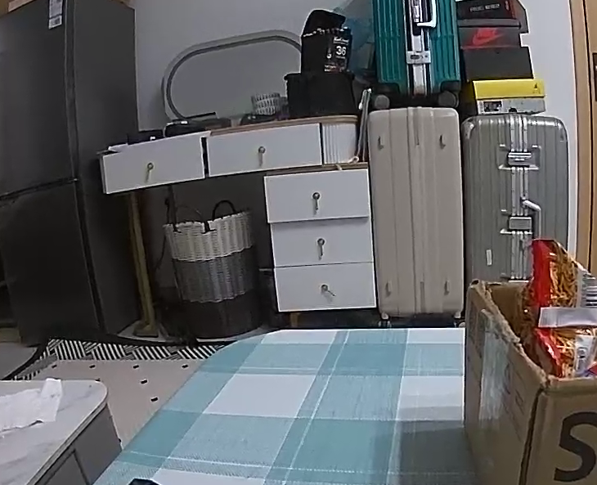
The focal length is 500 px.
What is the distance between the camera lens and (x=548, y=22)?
2.128 metres

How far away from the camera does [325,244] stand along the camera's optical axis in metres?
1.965

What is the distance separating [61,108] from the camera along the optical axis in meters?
1.966

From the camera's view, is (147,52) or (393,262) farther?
(147,52)

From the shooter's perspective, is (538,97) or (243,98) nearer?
(538,97)

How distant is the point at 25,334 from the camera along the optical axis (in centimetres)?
225.0

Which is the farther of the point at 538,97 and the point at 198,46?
the point at 198,46

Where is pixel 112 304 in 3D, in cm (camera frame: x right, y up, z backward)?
(-84.8, -24.7, -217.2)

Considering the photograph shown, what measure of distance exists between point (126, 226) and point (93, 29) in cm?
97.9

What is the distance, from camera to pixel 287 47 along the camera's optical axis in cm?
225.7

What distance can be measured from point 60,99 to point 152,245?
0.821 metres

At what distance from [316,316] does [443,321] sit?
0.530 metres

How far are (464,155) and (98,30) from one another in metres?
1.761

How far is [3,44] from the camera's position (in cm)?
206.3

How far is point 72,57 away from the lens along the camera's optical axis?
1.957 m

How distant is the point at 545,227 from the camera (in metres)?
1.747

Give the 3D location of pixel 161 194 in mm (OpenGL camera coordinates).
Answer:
(-632, 237, -2275)

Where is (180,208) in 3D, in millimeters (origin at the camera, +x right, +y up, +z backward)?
(-539, 165, -2269)

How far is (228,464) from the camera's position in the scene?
375 mm

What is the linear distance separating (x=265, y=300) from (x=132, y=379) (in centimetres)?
73.8

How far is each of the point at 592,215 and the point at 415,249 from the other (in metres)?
1.086
